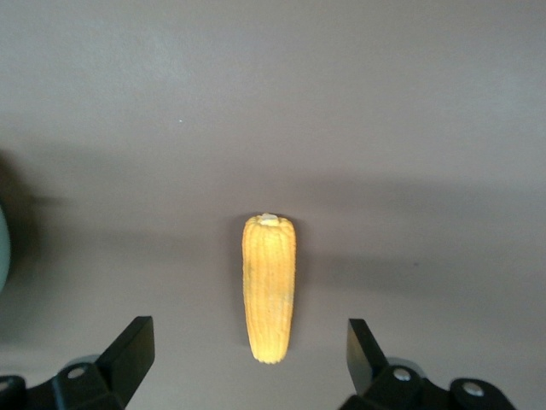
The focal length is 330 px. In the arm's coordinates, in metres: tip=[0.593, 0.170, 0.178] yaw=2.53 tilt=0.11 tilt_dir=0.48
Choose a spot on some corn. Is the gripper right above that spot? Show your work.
Corn: pixel (268, 234)
Going straight down, the gripper lands at: (269, 240)
Offset right in the image ≈ -0.001 m
Offset up in the image ≈ 0.005 m
Image right, in the arm's axes = (cos(yaw), sin(yaw)) = (cos(2.53), sin(2.53)) = (-0.819, 0.574)
Image up, in the arm's axes = (-sin(yaw), cos(yaw)) = (-0.574, -0.819)
Move = offset right × image right + offset up × image up = -0.001 × (-0.819, 0.574) + 0.005 × (-0.574, -0.819) = (-0.002, -0.005) m
New position = tip + move = (0.593, 0.170) + (-0.002, -0.005) = (0.591, 0.165) m
Distance to move = √((-0.002)² + (-0.005)²) = 0.005 m
Lined up (within 0.02 m)? 0.005 < 0.02, so yes
